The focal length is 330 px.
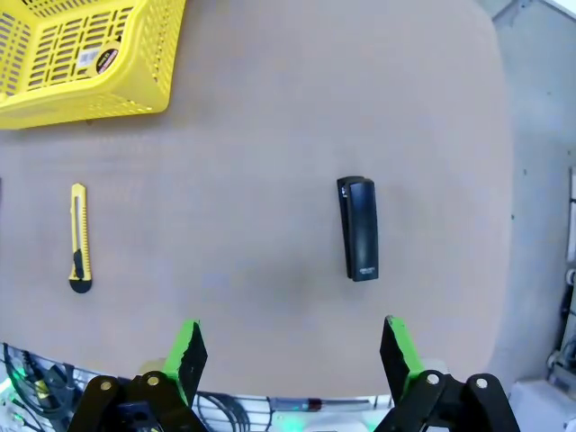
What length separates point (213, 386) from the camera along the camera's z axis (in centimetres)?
39.0

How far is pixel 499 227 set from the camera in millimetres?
390

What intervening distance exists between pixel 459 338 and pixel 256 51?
18.54 inches

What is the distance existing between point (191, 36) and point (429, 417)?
0.45 m

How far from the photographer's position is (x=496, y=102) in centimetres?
38.3

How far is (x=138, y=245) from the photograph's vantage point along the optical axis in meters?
0.38

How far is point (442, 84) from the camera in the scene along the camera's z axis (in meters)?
0.38

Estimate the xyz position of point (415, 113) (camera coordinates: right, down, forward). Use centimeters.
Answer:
(16.3, -14.1, 38.0)

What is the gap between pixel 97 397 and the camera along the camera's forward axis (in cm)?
7.5

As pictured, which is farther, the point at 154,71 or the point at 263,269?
the point at 263,269

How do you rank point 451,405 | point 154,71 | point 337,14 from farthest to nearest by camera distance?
point 337,14
point 154,71
point 451,405

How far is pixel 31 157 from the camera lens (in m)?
0.37

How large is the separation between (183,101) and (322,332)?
336 millimetres

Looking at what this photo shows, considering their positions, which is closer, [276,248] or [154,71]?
[154,71]

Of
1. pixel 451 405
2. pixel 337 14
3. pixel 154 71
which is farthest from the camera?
pixel 337 14

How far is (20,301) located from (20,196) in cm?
16.5

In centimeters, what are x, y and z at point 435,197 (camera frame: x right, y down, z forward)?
(18.7, -3.4, 38.6)

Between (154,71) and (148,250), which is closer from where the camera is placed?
(154,71)

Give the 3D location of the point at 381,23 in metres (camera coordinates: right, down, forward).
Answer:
(0.126, -0.272, 0.373)

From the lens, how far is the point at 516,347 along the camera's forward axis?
2.682 feet

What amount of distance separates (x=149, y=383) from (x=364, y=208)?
0.929ft

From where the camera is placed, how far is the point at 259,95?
0.38 metres

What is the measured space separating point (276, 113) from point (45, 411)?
0.78m
